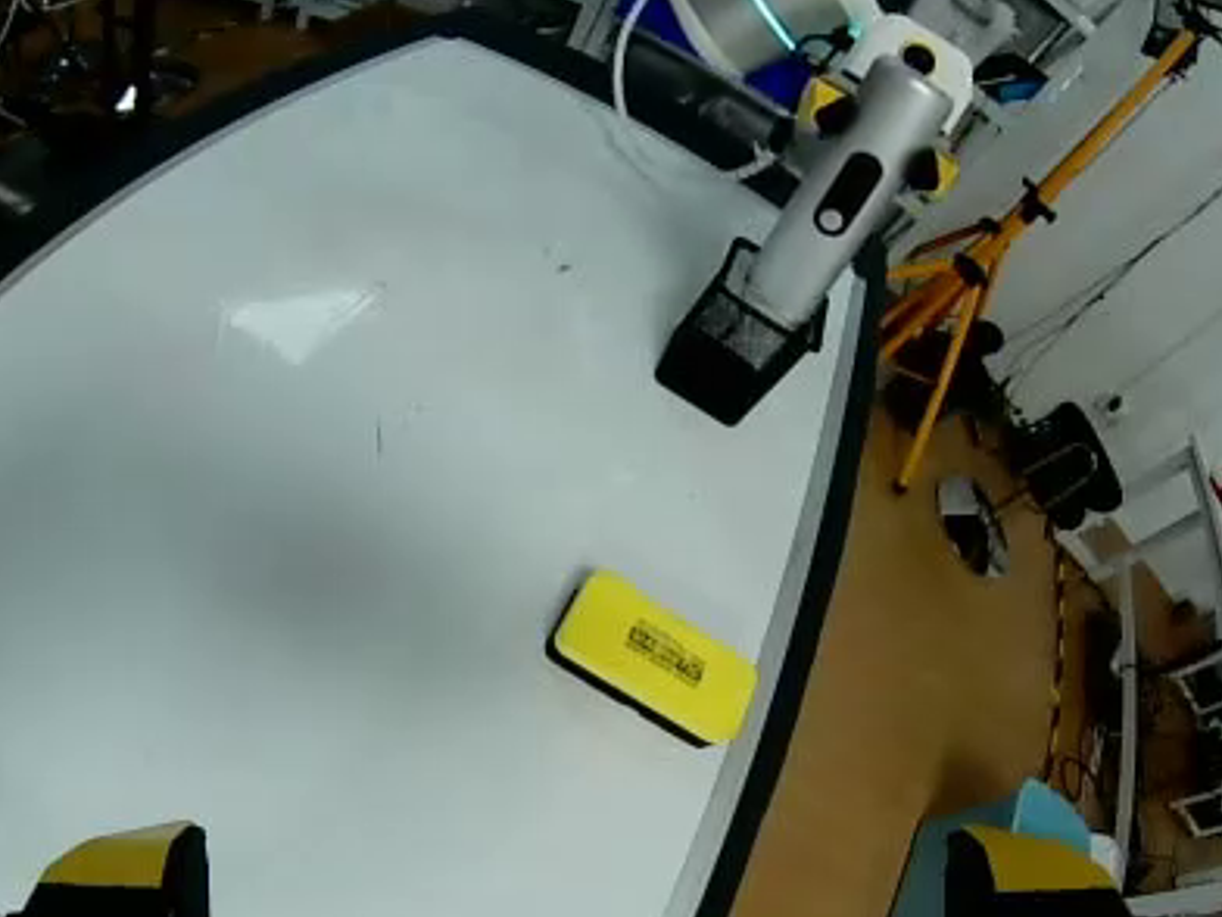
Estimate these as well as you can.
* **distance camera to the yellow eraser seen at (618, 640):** 329mm.
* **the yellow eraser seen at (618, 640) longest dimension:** 110mm.
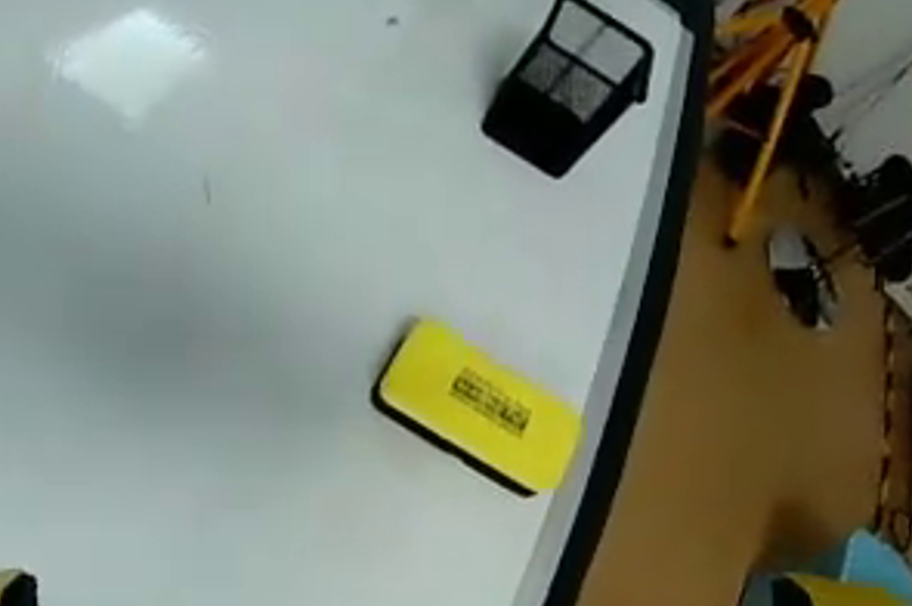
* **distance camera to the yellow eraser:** 329mm.
